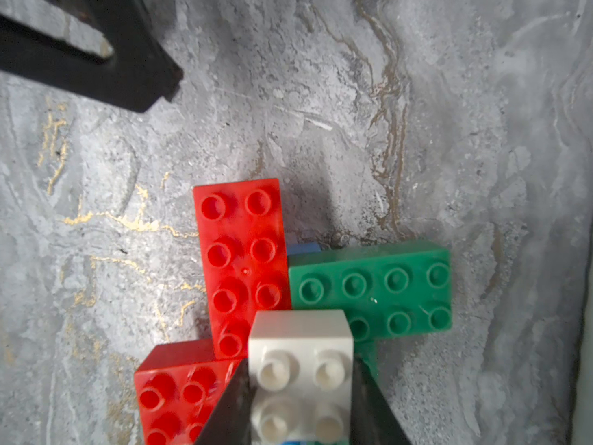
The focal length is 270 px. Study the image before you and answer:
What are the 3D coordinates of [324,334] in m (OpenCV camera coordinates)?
(0.009, 0.032, 0.086)

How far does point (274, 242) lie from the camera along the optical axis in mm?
105

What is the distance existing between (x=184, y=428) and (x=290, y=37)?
16.8 cm

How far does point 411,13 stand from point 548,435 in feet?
0.801

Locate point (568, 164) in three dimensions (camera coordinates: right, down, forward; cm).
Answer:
(14.7, -2.9, 14.3)

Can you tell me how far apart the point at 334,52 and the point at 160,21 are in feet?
0.262

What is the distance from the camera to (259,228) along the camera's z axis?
0.346 ft

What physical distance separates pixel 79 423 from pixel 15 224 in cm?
10.2

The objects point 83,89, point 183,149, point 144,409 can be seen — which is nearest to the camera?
point 83,89

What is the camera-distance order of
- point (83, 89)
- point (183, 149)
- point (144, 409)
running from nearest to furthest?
point (83, 89) < point (144, 409) < point (183, 149)

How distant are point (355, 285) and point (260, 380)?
0.048 metres

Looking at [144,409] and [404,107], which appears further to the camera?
[404,107]

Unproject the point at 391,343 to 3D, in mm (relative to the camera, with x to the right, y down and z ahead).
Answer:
(54, 63, 153)

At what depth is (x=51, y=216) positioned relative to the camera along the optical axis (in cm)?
13.4

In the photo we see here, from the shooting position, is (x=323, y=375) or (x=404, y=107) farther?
(x=404, y=107)

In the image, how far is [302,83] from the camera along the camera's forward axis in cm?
13.0

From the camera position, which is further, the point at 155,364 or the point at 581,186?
the point at 581,186

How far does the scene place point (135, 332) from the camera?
0.144 metres

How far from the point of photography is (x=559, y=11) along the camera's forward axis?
0.131 meters

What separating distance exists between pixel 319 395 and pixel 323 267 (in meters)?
0.041

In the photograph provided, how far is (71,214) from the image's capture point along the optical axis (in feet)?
0.440

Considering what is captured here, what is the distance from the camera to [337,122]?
0.134 metres

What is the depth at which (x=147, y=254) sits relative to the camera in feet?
0.455
